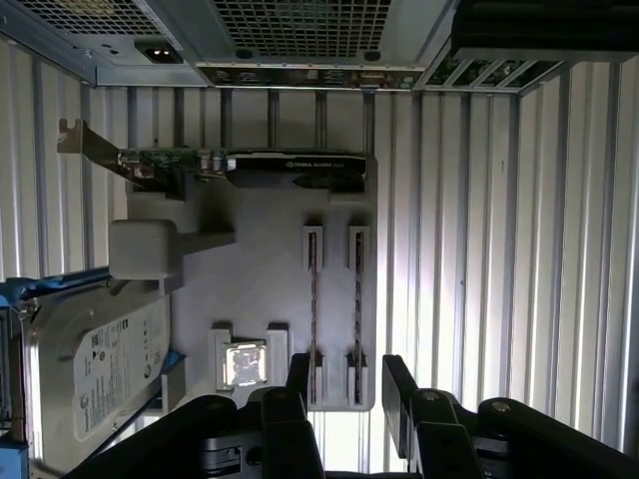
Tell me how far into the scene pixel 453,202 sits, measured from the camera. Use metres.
I'd estimate 0.32 m.
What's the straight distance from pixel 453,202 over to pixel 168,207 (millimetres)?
Around 233 mm, point to point.
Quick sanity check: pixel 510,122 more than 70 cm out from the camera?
nope
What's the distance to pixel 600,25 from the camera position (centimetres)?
Maybe 18 cm.
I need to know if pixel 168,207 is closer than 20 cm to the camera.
nope
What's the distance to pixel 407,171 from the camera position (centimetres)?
Pixel 407,171 sits about 32 cm away.
